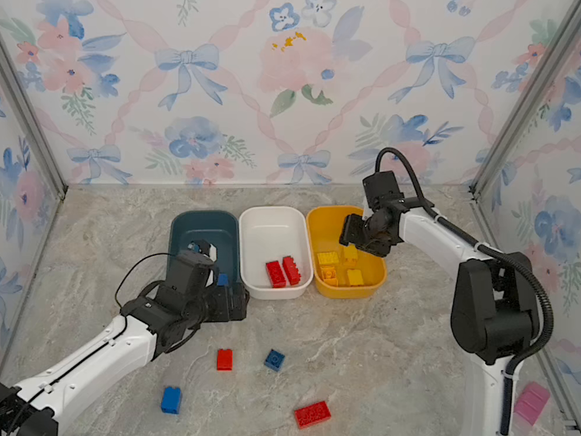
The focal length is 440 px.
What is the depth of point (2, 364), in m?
0.962
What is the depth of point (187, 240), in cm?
111.0
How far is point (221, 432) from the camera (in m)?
0.828
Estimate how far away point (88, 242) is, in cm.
111.1
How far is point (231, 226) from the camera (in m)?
1.064
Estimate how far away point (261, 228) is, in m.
1.120
